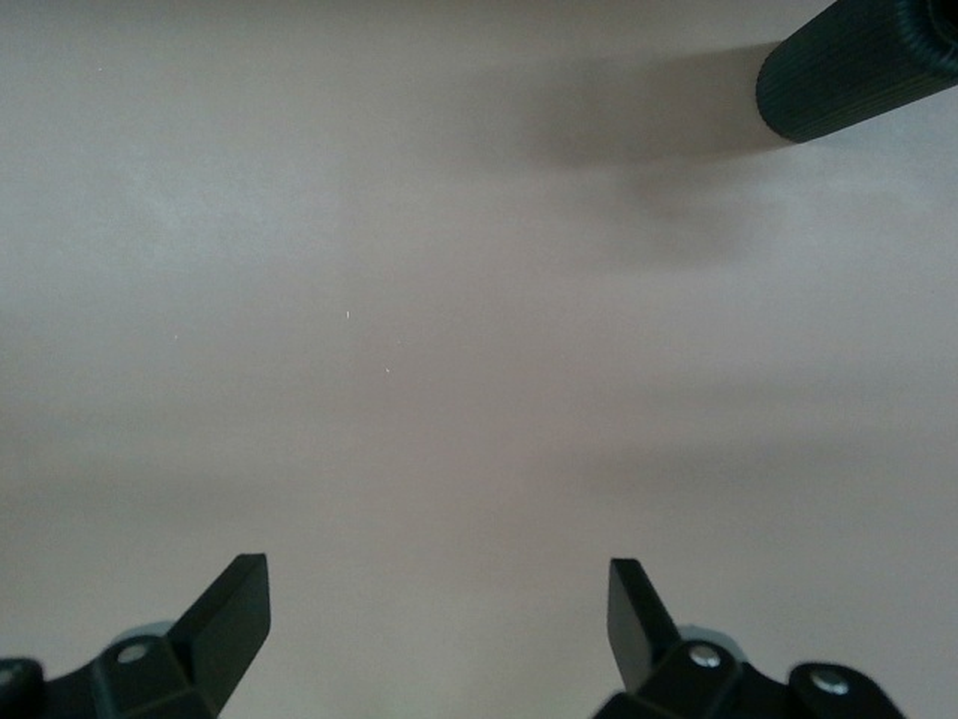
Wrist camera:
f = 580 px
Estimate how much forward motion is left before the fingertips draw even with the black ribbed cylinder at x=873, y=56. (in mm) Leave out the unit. 247
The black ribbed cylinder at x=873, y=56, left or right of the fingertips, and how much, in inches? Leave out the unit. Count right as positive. 10.8
